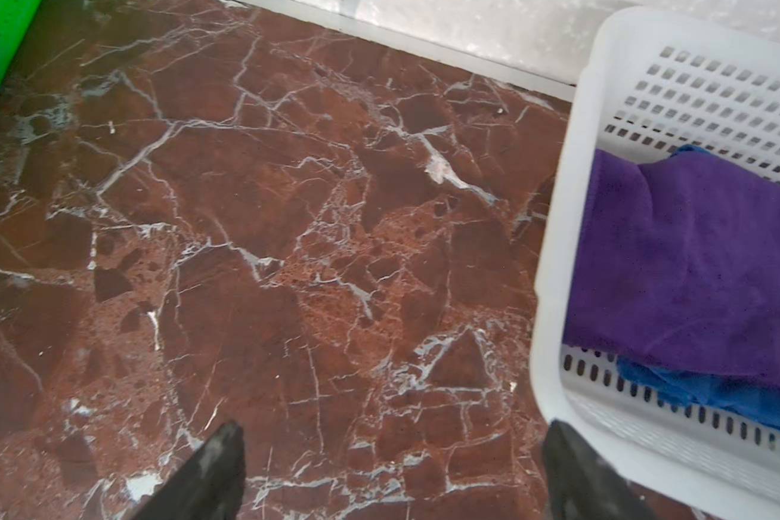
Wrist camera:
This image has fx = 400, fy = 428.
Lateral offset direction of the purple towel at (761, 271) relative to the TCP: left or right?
right
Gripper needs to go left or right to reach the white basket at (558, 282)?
right
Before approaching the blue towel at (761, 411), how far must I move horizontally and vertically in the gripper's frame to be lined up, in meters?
0.248 right, 0.144 down
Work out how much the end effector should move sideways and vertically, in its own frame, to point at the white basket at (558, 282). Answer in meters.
0.089 right, 0.038 down
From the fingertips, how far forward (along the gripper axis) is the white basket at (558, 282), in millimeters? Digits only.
107
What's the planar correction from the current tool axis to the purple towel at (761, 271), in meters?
0.258 right, 0.072 down
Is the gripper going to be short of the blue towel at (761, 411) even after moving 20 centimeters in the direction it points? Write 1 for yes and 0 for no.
0
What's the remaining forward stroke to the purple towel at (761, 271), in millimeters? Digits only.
165
